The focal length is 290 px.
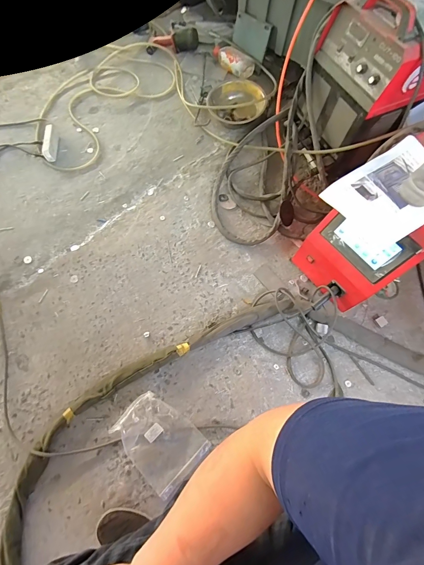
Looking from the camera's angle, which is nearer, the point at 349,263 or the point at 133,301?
the point at 349,263

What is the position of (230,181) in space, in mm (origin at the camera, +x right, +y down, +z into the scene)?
(76, -406, 1165)

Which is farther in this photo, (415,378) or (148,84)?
(148,84)

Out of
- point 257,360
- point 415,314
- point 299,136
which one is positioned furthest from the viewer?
point 299,136

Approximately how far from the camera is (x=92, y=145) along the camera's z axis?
4.186 feet

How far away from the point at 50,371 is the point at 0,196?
0.789m

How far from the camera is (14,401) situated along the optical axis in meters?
0.835

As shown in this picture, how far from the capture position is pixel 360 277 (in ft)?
2.690

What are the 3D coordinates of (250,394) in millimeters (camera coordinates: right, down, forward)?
(115, 335, 859)

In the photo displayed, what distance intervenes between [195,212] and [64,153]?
65.8cm

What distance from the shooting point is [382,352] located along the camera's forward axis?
3.063 ft

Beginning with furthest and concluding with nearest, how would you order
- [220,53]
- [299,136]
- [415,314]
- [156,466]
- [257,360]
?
[220,53] > [299,136] > [415,314] > [257,360] > [156,466]

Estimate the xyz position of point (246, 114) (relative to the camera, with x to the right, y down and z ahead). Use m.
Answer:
(0.157, -0.774, 1.327)

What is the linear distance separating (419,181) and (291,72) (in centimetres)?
107.0

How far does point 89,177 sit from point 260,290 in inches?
33.55

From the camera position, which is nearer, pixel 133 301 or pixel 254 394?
pixel 254 394

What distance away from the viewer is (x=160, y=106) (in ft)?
4.442

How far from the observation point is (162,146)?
127.1cm

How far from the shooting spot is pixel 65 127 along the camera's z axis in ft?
4.305

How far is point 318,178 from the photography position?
1.194m

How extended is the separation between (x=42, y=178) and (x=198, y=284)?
82.0 cm

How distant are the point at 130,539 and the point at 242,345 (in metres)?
0.588

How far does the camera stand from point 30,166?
3.992 feet
